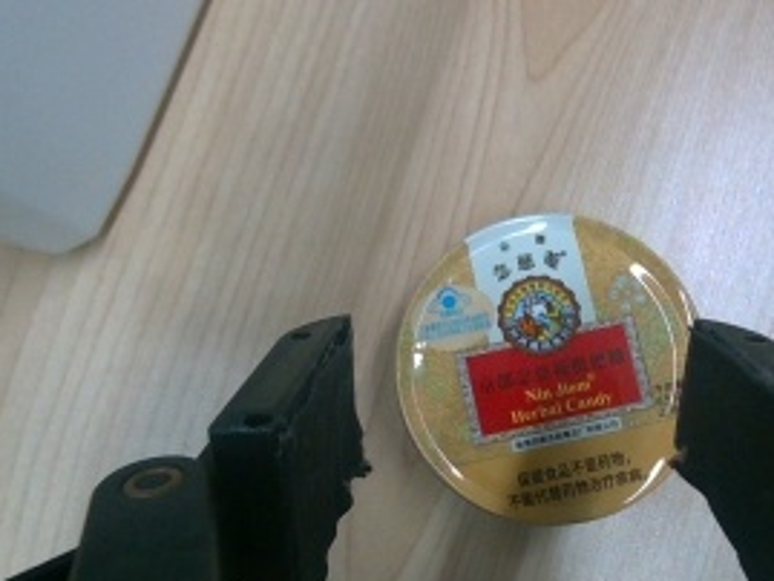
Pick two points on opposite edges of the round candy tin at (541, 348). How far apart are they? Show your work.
True size ≈ 6.8 cm
Edge pixels: (516, 520), (562, 216)
Size in pixels = sqrt((562 - 516)^2 + (520 - 216)^2) = 307 px
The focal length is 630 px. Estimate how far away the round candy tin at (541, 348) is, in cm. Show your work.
Distance = focal length * true size / size in pixels = 630 * 6.8 / 307 = 14.0 cm
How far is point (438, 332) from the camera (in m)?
0.14
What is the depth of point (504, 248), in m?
0.14
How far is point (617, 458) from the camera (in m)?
0.13
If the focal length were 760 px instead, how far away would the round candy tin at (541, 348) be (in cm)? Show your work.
Distance = focal length * true size / size in pixels = 760 * 6.8 / 307 = 16.8 cm
